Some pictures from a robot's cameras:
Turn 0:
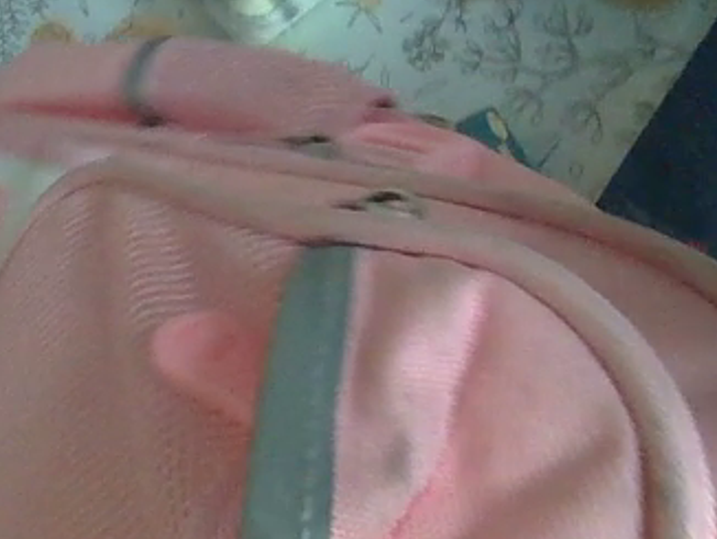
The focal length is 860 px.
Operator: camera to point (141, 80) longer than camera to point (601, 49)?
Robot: No.
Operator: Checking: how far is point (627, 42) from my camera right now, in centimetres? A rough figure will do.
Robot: About 35 centimetres.
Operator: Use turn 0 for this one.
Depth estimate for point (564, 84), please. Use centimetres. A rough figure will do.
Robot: About 35 centimetres.
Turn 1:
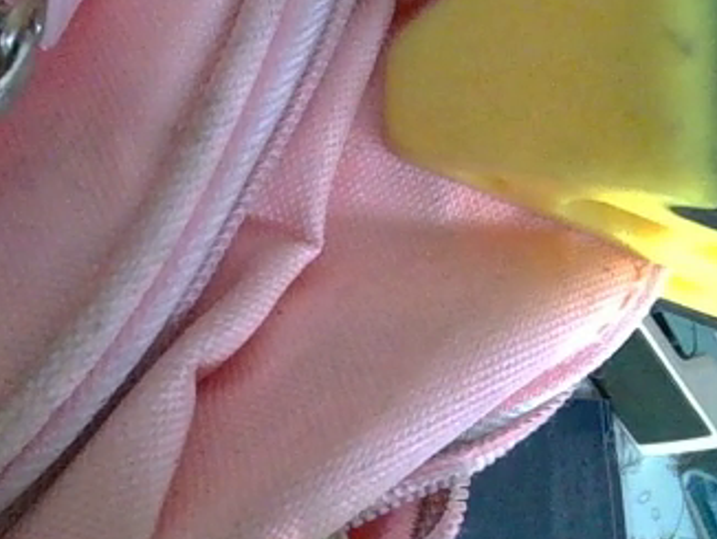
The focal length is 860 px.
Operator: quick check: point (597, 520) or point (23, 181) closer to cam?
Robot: Point (23, 181).
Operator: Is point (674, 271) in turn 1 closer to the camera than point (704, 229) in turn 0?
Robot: Yes.
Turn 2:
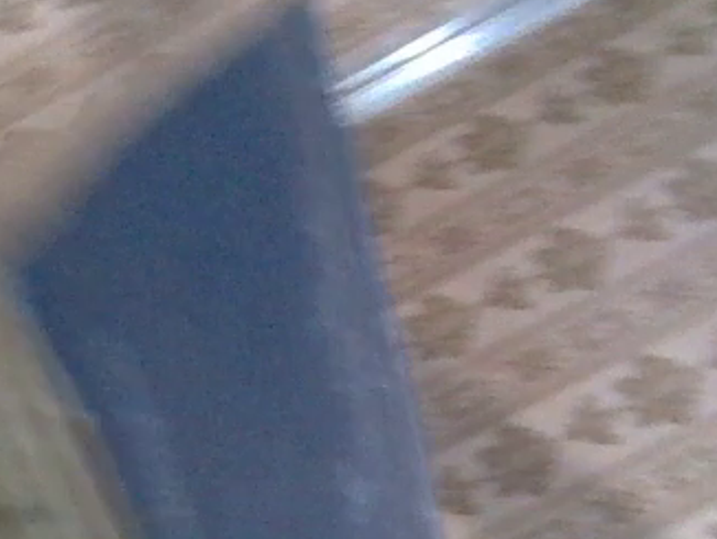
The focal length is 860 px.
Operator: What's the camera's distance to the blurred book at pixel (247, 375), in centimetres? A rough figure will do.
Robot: About 9 centimetres.
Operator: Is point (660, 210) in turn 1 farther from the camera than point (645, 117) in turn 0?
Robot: No.
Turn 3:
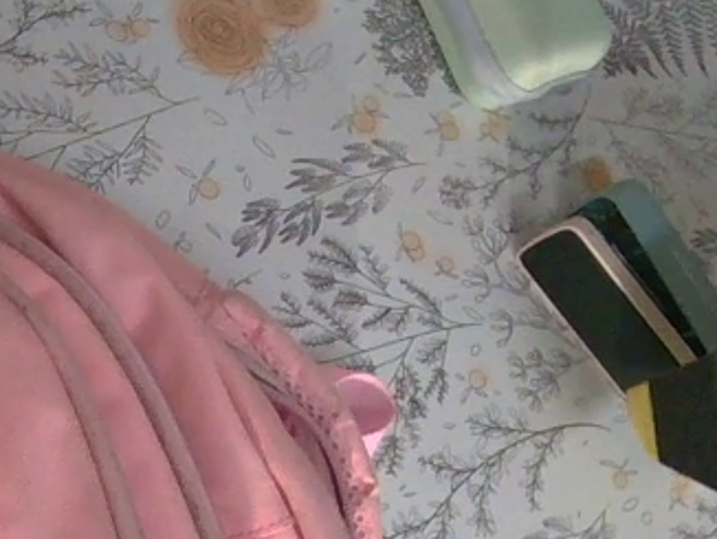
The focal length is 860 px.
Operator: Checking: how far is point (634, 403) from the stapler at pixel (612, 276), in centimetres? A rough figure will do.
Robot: About 6 centimetres.
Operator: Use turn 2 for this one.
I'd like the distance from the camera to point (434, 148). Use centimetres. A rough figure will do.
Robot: About 89 centimetres.
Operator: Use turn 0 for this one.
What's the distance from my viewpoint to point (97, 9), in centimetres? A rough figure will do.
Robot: About 37 centimetres.
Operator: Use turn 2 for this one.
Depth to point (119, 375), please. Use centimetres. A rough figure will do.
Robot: About 6 centimetres.
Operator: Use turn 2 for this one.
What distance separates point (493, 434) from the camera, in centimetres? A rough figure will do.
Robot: About 78 centimetres.
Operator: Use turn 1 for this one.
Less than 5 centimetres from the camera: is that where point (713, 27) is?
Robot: No.
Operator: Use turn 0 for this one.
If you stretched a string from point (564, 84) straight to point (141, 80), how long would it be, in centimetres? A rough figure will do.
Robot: About 16 centimetres.
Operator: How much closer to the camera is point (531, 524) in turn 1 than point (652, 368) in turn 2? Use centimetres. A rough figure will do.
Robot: 43 centimetres.
